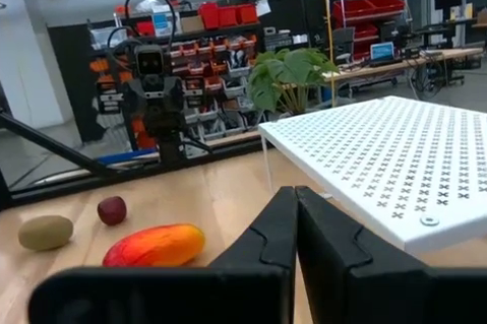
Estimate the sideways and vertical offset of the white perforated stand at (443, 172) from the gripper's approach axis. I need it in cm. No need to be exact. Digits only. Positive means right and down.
[+12, +5]
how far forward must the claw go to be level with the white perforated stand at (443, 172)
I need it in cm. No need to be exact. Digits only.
12
